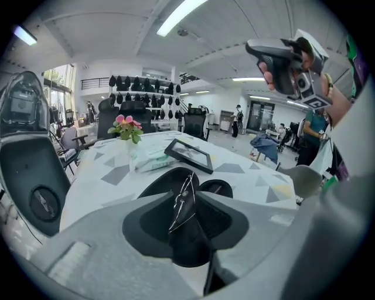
Give me the range from the camera to point (133, 112). In metres, please. Return JSON.
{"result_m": 1.0}

Next: point (223, 92) or the tissue pack at (148, 162), which is closer to the camera? Return JSON.
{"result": "tissue pack at (148, 162)"}

Please report the distance between the lens and point (129, 91). In metres, please. Return JSON.
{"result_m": 1.7}

What depth does the camera see point (222, 133) at? In metres, please. Return JSON.
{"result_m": 4.8}

Give me the range from the camera to point (181, 66). In metres, please. Return JSON.
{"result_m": 2.7}

i need the depth for point (162, 124)
In metres, please. Return JSON.
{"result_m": 3.2}

